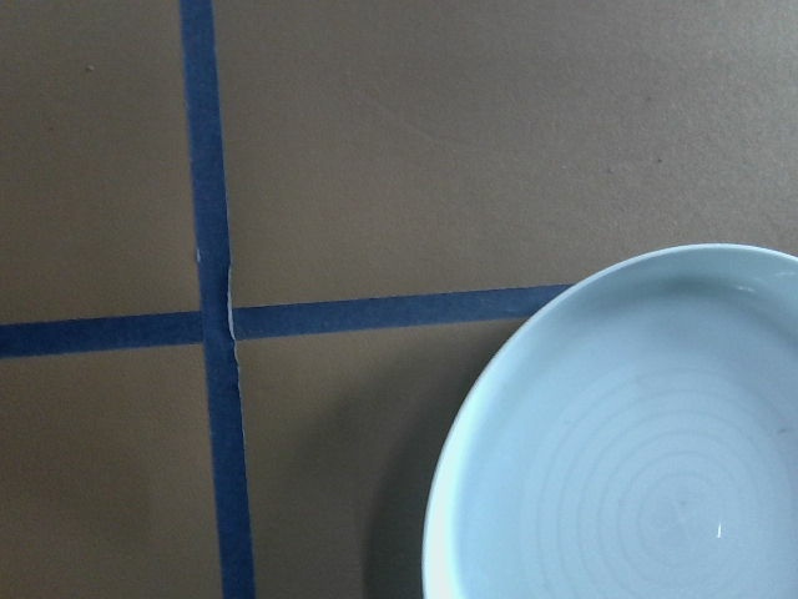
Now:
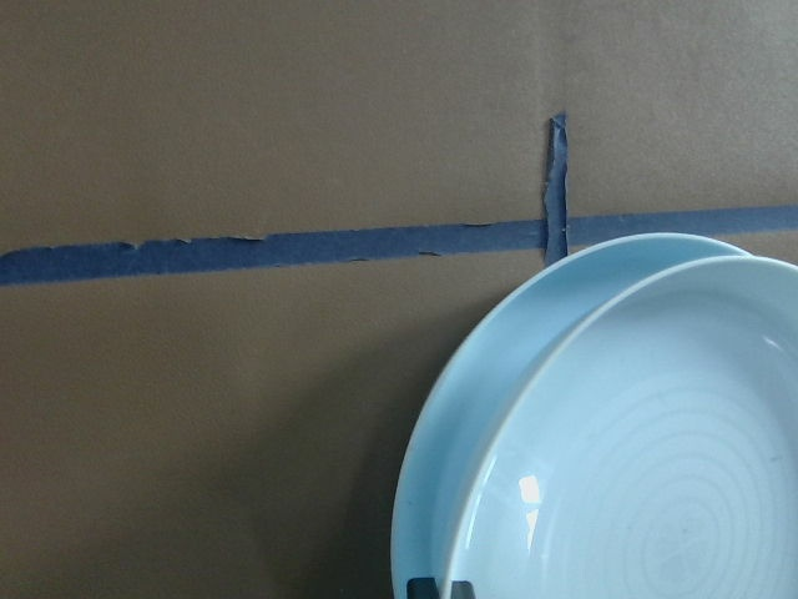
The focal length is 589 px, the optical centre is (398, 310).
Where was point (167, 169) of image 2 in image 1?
out of view
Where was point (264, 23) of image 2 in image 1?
out of view
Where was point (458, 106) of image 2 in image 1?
out of view
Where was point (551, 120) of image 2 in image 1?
out of view
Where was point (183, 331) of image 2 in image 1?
out of view
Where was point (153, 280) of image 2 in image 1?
out of view
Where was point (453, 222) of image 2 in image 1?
out of view
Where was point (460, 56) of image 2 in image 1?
out of view
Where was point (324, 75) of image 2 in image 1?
out of view
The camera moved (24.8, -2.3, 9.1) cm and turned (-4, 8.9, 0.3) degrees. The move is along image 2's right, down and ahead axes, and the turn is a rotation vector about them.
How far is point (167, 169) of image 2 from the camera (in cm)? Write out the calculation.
Same point in image 1: out of view, so can't triangulate
Estimated depth ~ 16.2 cm
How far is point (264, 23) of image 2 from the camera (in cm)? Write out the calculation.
Same point in image 1: out of view, so can't triangulate
Estimated depth ~ 16.6 cm
